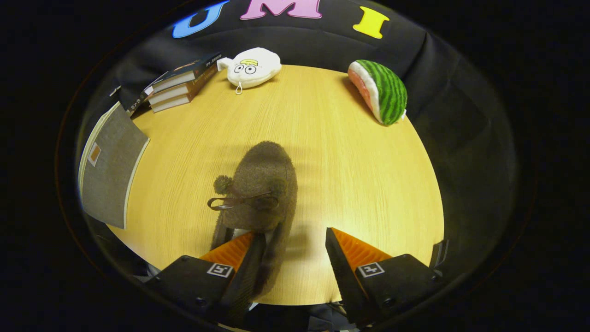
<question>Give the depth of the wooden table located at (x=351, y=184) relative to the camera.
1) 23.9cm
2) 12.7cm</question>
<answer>1</answer>
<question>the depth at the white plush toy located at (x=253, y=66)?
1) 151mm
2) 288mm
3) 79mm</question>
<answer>2</answer>
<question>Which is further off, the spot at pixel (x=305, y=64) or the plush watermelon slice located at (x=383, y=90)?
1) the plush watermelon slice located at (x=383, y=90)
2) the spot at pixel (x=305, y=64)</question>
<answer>2</answer>
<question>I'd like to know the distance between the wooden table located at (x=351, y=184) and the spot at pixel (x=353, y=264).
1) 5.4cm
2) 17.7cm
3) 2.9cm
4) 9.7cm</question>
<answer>2</answer>
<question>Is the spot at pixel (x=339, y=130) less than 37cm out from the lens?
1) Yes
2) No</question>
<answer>1</answer>
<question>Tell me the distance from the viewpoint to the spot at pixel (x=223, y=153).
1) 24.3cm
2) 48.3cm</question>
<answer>1</answer>
